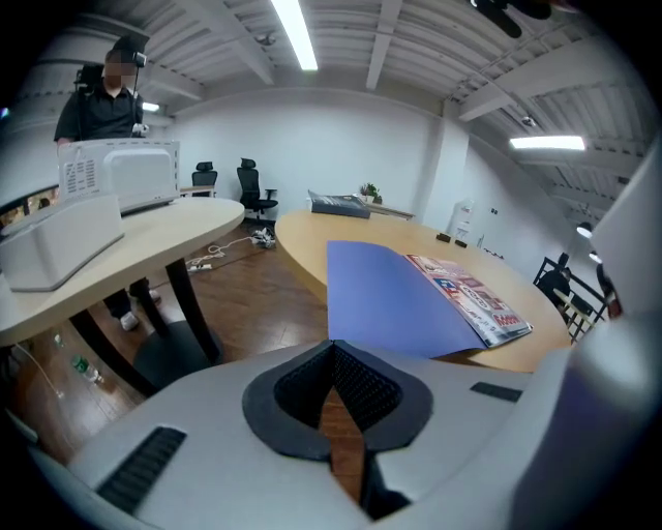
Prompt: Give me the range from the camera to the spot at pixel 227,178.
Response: 258.8 cm

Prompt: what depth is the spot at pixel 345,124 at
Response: 210.3 cm

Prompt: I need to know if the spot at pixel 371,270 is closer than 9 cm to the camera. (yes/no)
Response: No

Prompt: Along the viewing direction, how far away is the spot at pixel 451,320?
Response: 13.8 cm

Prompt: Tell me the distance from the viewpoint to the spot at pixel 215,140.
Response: 220.5 cm

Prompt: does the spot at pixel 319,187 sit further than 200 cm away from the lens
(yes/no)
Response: Yes

